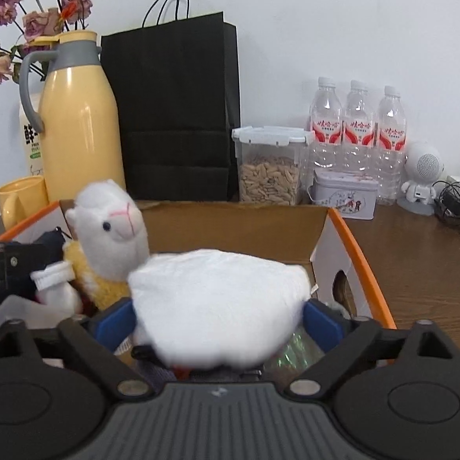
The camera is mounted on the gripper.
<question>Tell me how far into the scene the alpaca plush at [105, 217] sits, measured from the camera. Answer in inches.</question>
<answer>7.4 in</answer>
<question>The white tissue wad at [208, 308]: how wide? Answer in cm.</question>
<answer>7.8 cm</answer>
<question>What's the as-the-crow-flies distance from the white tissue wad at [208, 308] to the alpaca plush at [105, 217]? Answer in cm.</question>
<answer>10.6 cm</answer>
